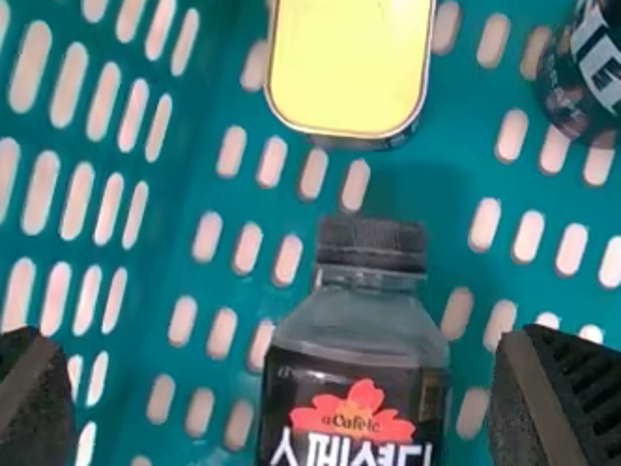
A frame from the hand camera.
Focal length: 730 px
Of the surface at (73, 195) and the surface at (176, 305), the more distant from the viewpoint is the surface at (176, 305).
The distance from the camera to the surface at (345, 436) is 23.0cm.
Measured in 3D, the distance from the surface at (231, 457) to the surface at (345, 436) is 9.5cm.
When the surface at (393, 255) and the surface at (446, 219) are compared by distance to the camera, the closer is the surface at (393, 255).
The surface at (51, 51) appears at a camera distance of 21.4cm.
The depth of the surface at (231, 457) is 30.8cm.
